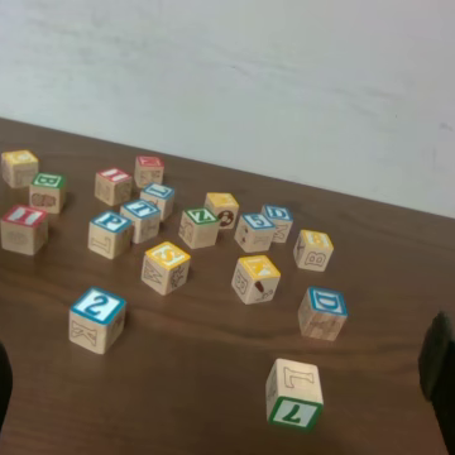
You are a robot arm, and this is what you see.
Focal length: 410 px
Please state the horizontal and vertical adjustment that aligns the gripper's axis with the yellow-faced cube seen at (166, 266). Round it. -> Left by 4 cm and down by 10 cm
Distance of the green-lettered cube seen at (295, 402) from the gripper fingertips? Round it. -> About 19 cm
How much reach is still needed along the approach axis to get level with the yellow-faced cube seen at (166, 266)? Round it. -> About 23 cm
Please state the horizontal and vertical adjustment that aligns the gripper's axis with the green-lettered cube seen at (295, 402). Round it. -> Right by 5 cm and down by 14 cm
